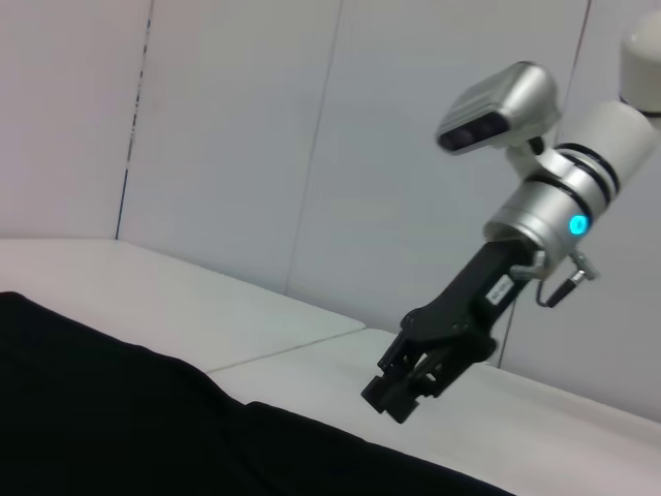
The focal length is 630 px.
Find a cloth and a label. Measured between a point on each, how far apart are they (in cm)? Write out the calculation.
Cloth: at (104, 415), depth: about 48.2 cm
Label: at (501, 288), depth: about 46.3 cm
Difference in the image plane: about 31.2 cm
Depth difference = 48.2 - 46.3 = 1.9 cm
Straight-line distance = sqrt(difference in the image plane^2 + depth difference^2) = sqrt(31.2^2 + 1.9^2) = 31.3 cm
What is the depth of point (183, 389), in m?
0.55
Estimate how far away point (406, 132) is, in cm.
91.5
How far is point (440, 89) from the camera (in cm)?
88.8
